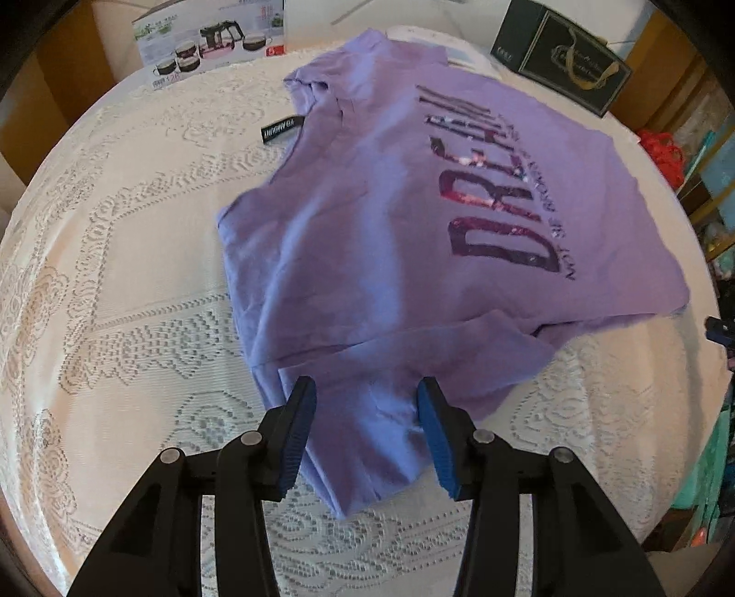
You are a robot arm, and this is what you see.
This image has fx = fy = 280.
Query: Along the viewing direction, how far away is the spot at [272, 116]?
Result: 19.1 centimeters
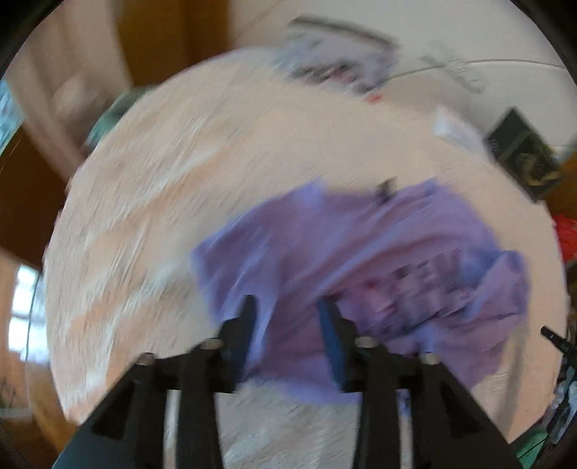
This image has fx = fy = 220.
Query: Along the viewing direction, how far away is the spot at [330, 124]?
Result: 32.2 centimeters
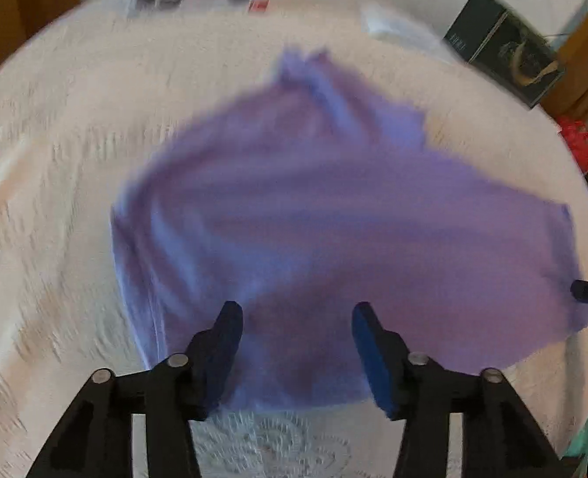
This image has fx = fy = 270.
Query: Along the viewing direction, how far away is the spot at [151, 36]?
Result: 22.3 centimeters
